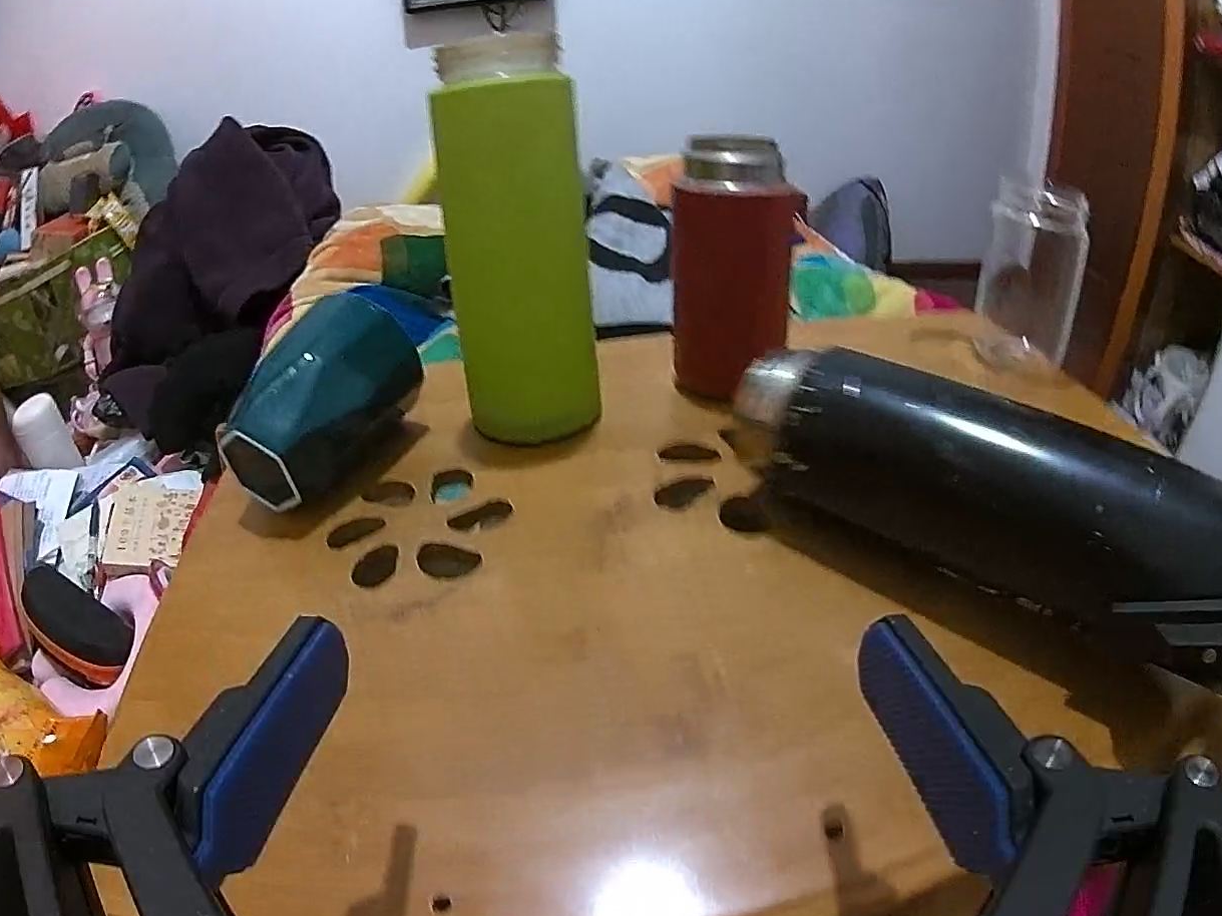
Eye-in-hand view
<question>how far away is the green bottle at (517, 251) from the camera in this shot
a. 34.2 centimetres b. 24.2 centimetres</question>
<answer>b</answer>
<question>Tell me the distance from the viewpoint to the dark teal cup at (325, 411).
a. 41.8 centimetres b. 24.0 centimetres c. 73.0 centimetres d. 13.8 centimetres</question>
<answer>b</answer>
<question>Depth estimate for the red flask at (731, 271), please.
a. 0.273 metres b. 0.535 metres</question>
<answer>a</answer>
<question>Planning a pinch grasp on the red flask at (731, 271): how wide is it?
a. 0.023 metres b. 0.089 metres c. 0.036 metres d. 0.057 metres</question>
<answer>d</answer>
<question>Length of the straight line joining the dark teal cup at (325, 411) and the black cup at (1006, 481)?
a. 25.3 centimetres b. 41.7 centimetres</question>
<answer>a</answer>
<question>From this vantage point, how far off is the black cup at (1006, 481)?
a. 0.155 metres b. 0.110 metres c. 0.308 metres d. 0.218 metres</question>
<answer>a</answer>
